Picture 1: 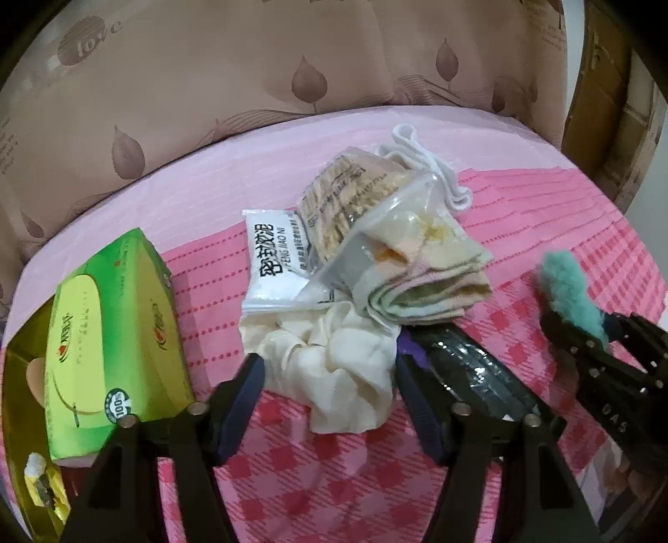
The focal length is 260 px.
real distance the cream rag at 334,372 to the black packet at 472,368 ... 6.4 centimeters.
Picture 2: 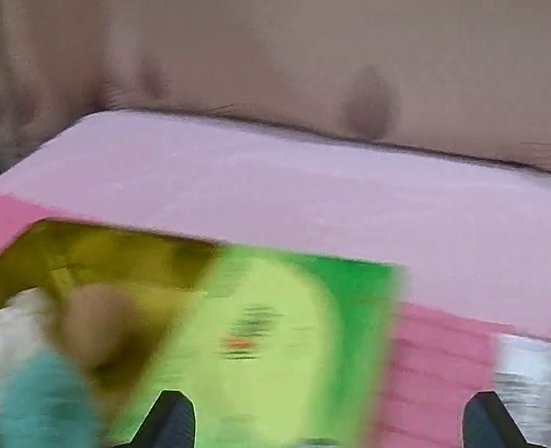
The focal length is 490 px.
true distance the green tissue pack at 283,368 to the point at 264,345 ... 1.5 centimeters.
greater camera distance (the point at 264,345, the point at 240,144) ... The point at 240,144.
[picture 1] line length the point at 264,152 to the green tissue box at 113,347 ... 27.8 centimeters.
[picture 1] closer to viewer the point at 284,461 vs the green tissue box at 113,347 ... The green tissue box at 113,347.
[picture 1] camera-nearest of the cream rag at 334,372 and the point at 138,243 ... The cream rag at 334,372.
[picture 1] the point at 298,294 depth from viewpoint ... 11.9 centimeters.
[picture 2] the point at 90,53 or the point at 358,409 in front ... The point at 358,409.
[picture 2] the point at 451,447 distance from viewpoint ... 22.4 centimeters.
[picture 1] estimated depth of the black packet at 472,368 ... 10.2 centimeters.
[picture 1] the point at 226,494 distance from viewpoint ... 9.9 centimeters.
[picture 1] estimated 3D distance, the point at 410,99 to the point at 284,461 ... 50.5 centimeters.
